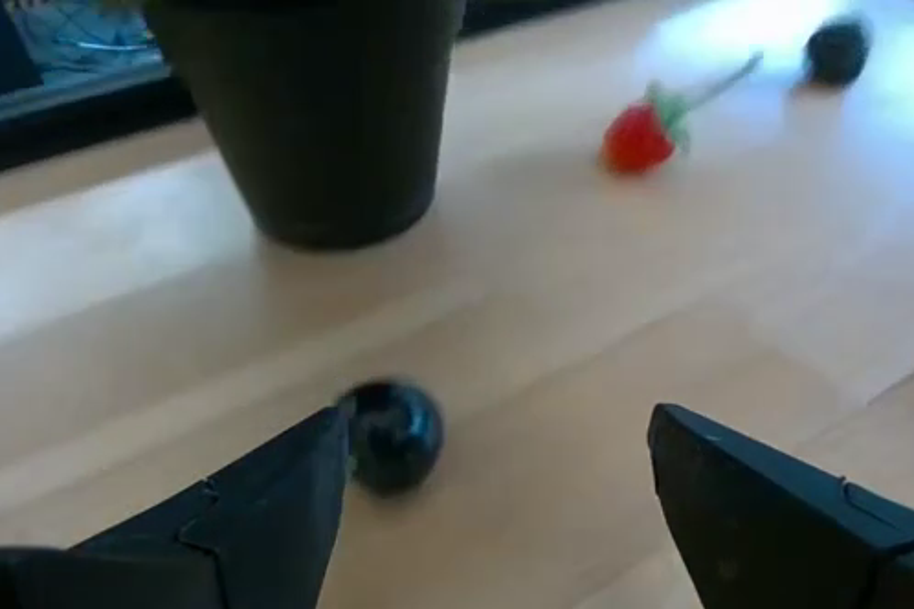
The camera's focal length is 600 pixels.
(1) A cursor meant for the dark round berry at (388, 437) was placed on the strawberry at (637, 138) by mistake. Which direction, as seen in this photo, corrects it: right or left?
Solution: left
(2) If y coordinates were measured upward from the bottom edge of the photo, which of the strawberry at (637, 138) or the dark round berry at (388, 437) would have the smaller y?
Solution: the dark round berry
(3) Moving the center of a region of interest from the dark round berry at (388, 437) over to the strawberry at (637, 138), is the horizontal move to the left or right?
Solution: right
